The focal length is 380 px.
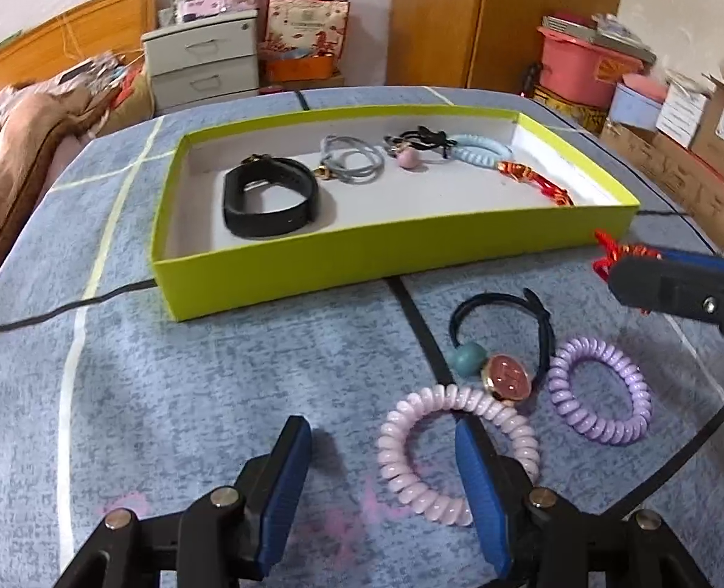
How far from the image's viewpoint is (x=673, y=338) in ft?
0.513

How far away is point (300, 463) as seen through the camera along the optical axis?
99 millimetres

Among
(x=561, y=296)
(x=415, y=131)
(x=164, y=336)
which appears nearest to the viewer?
(x=164, y=336)

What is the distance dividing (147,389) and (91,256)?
0.368 feet

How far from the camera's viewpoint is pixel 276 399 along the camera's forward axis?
12.9cm

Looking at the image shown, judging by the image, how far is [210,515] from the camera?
66mm

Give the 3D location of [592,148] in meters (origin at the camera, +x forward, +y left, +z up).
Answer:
(0.338, -0.252, 0.170)

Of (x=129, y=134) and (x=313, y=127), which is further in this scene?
(x=129, y=134)

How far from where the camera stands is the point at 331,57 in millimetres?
1380

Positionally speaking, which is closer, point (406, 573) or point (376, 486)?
point (406, 573)

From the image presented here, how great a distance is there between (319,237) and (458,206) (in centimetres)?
11.1

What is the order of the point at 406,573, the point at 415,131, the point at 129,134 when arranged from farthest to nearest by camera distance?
1. the point at 129,134
2. the point at 415,131
3. the point at 406,573

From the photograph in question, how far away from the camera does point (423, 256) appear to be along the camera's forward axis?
0.551 ft

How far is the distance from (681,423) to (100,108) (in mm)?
1280

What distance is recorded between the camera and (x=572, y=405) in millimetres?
123

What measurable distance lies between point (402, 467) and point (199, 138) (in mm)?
242

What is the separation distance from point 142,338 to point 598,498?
0.195 m

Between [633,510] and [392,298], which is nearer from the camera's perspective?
[633,510]

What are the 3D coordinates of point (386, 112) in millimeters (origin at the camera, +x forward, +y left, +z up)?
(263, -17, 140)

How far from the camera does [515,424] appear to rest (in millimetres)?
117

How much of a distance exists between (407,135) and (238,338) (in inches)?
8.21

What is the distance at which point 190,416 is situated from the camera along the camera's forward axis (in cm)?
12.2

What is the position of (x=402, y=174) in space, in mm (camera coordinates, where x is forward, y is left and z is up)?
(242, -26, 81)
